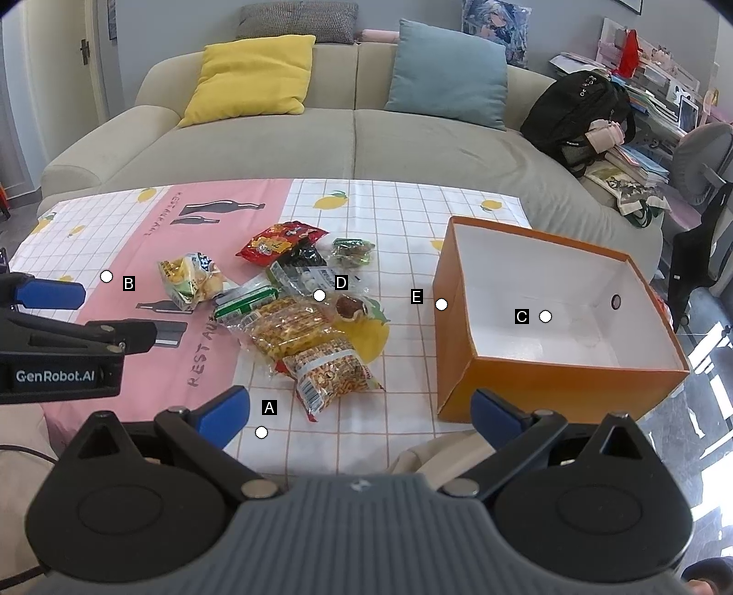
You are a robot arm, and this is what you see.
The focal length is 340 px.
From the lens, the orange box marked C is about 46 cm away.
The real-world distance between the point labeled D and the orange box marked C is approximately 33 cm.
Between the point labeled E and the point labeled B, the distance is 54 cm.
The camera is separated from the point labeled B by 47 cm.
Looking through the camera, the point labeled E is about 41 cm away.
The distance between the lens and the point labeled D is 42 cm.
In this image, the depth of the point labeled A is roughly 32 cm.
